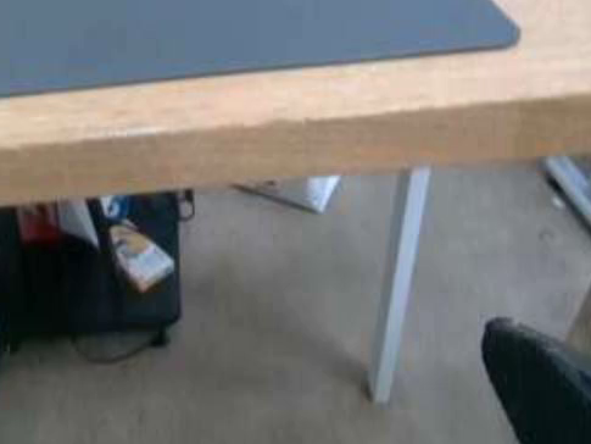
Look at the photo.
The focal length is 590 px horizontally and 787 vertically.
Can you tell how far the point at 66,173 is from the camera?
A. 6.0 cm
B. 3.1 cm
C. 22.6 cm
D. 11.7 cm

C

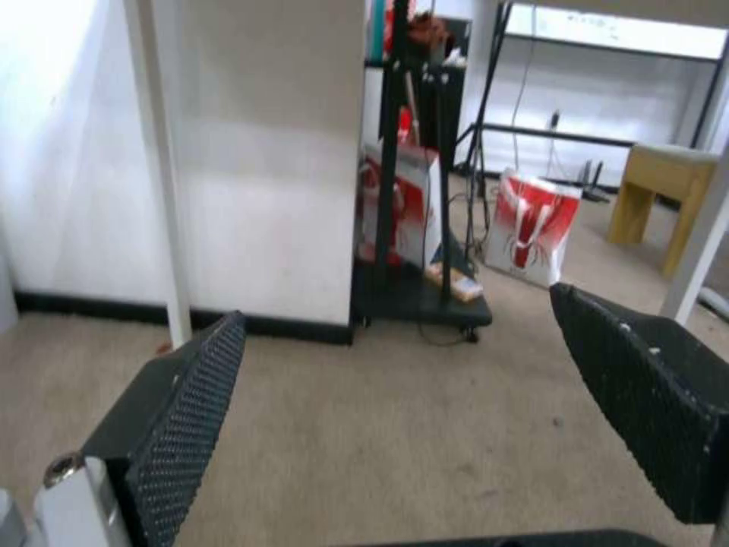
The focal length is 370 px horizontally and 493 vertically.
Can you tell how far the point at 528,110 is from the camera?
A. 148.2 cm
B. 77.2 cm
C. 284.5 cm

C

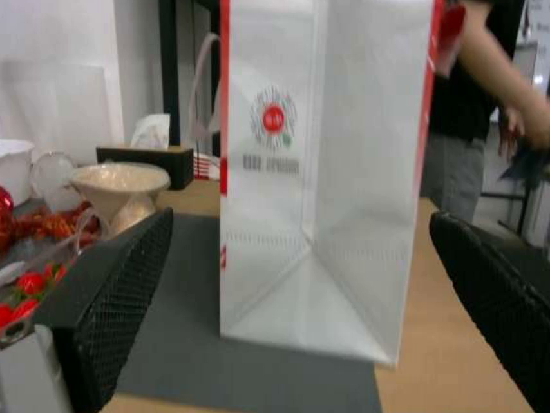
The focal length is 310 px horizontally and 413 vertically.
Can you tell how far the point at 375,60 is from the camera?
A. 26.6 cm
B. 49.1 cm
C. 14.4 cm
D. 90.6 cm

A

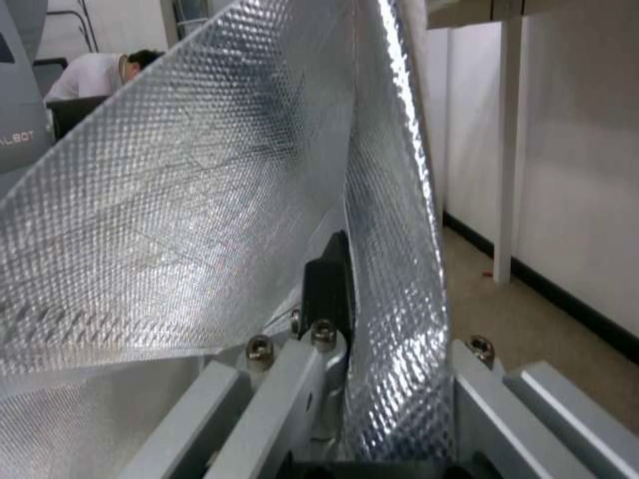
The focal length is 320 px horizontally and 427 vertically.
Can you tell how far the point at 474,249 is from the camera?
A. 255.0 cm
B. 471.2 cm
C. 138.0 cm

C

